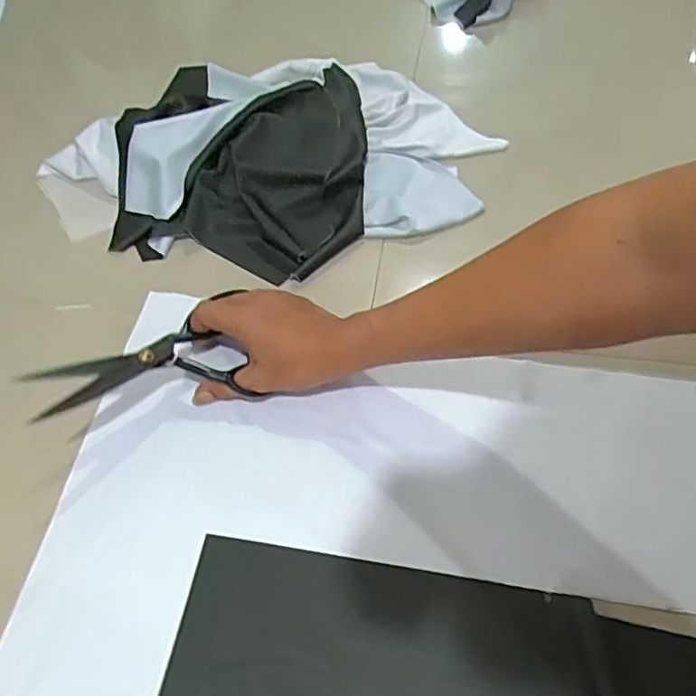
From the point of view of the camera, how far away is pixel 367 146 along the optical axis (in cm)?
70.7

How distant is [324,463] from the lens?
1.738ft

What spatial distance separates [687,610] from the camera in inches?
17.91

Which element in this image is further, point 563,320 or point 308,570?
point 308,570

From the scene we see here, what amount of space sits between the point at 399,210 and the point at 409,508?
0.30 metres

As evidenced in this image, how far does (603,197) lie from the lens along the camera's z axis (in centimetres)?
36.0

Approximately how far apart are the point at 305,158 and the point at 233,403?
271mm

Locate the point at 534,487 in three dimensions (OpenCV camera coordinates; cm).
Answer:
(14.8, 11.1, 50.9)

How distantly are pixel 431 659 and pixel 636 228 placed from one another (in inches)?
12.76

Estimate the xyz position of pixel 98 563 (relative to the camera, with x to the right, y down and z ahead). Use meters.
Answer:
(-0.194, 0.167, 0.497)

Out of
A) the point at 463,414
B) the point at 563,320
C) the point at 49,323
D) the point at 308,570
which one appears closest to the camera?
the point at 563,320

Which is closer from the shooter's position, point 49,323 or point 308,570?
point 308,570

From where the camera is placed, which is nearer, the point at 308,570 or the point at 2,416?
the point at 308,570

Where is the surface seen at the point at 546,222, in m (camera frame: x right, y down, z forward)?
(0.120, -0.076, 0.388)

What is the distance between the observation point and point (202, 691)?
0.45 metres

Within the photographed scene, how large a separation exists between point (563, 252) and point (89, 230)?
52.3 centimetres

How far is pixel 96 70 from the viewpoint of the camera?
1.84 m

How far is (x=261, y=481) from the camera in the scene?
1.730 feet

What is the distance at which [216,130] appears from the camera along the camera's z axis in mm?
679

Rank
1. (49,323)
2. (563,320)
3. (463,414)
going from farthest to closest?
1. (49,323)
2. (463,414)
3. (563,320)

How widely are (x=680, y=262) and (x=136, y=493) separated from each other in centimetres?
42.6

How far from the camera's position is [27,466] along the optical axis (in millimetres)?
661

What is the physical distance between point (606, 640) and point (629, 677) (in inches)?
1.00
